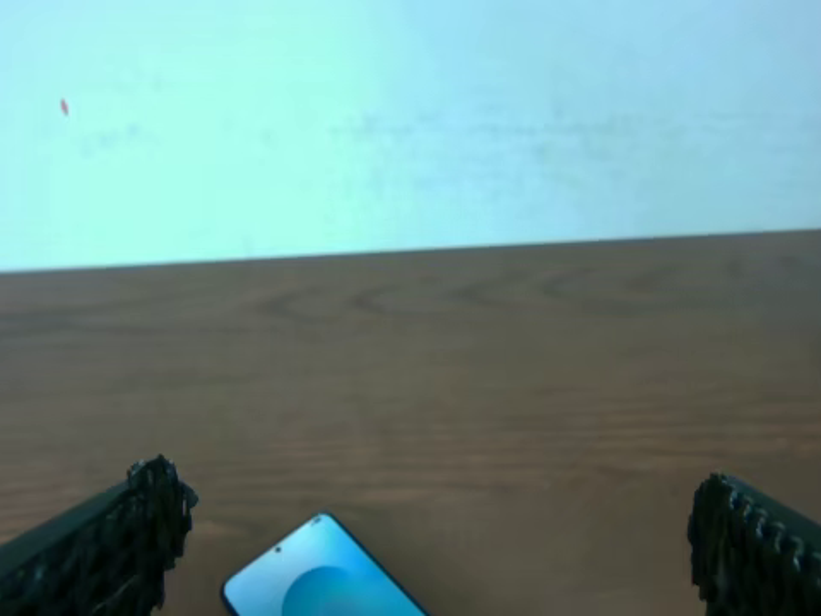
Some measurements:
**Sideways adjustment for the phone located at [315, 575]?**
Left 0.069 m.

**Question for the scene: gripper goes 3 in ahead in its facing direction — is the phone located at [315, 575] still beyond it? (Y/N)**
Y.

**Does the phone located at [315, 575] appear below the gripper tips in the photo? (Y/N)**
Y.

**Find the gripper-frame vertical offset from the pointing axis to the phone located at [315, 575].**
Down 0.200 m.

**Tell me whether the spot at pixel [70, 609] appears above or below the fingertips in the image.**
Below.

